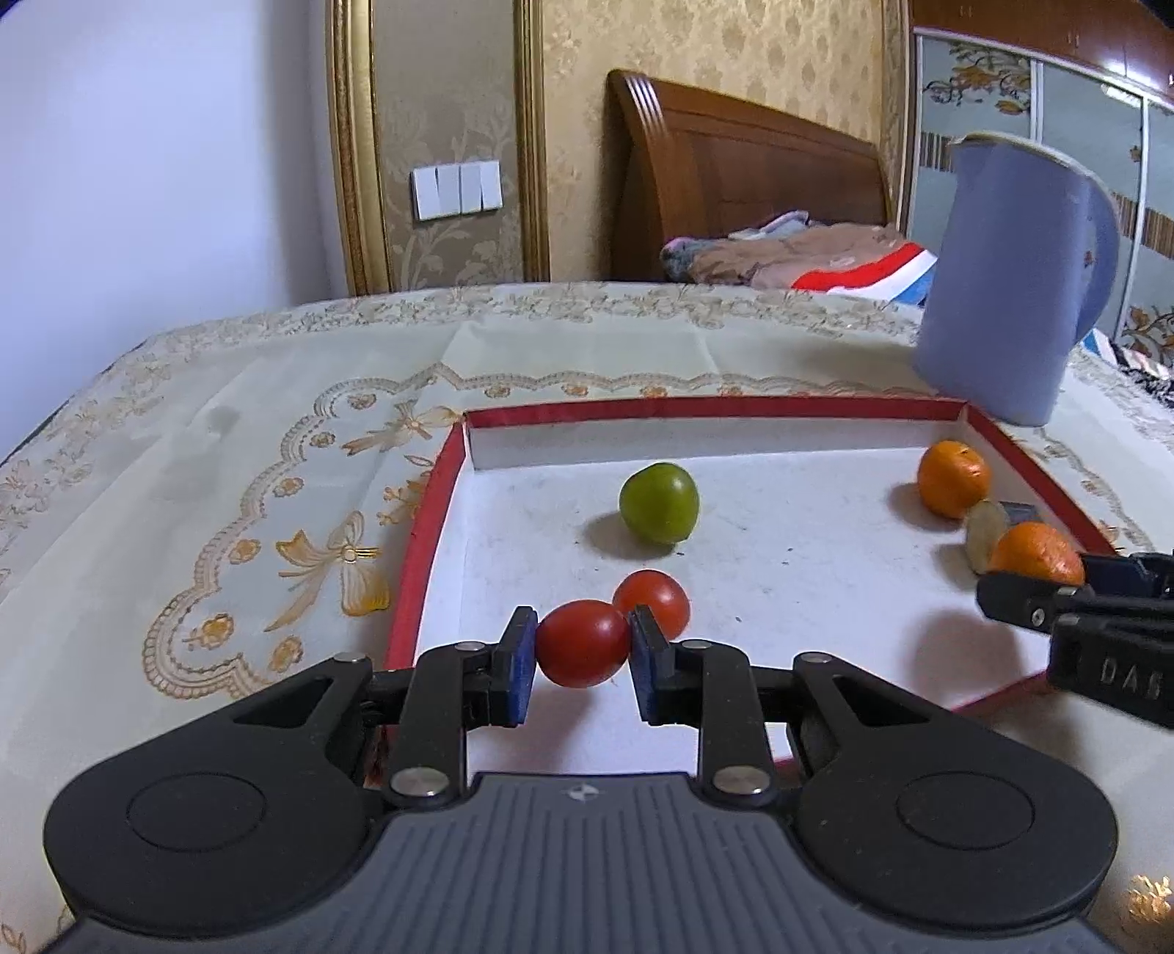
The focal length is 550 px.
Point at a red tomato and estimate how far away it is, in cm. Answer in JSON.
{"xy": [580, 643], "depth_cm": 13.1}
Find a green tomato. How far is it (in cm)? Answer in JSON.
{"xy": [658, 498], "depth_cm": 22.5}
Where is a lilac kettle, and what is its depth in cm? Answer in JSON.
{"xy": [1009, 306], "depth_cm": 31.4}
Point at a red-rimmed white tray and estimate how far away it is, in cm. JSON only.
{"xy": [813, 544], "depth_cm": 23.6}
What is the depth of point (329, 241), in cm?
76.8
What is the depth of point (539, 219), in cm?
97.3
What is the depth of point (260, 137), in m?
0.621
